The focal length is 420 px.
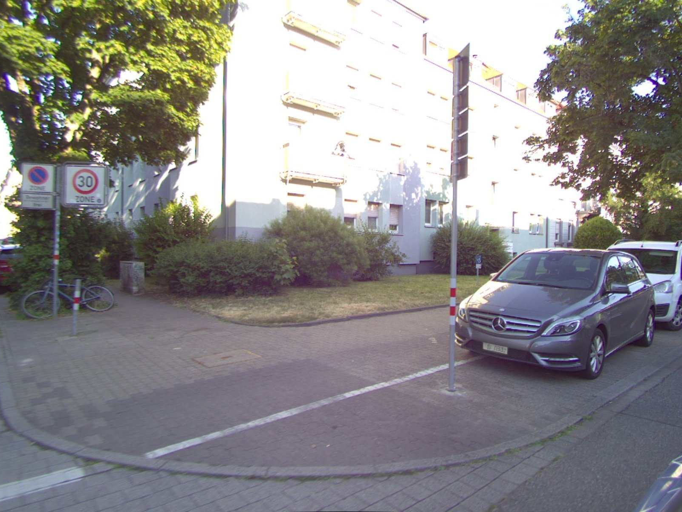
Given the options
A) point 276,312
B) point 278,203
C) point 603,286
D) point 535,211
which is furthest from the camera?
point 535,211

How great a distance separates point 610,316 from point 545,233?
90.8 ft

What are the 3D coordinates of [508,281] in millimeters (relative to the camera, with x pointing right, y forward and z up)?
(2411, 6070, -358)

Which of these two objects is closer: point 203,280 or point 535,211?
point 203,280

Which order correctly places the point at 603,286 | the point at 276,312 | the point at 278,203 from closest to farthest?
the point at 603,286
the point at 276,312
the point at 278,203

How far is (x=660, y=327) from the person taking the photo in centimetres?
835

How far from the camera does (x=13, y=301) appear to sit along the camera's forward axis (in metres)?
10.1

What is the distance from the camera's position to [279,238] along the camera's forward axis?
1321cm

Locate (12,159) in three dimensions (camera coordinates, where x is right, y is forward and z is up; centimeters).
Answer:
(-745, 967, 211)

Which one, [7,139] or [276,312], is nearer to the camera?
[276,312]

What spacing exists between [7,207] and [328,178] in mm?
9832

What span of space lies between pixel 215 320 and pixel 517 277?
551cm

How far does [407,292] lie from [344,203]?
655 centimetres

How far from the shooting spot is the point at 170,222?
46.9 ft

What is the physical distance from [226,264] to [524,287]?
7163mm

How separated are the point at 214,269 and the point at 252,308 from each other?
6.35 ft

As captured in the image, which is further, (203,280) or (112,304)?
(203,280)

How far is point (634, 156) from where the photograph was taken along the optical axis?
39.1 feet

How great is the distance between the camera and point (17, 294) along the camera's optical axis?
10.1 m

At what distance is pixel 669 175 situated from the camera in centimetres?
1004

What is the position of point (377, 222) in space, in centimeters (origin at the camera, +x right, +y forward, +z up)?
(167, 1927, 146)

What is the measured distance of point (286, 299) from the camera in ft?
35.4

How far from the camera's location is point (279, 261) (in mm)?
11466
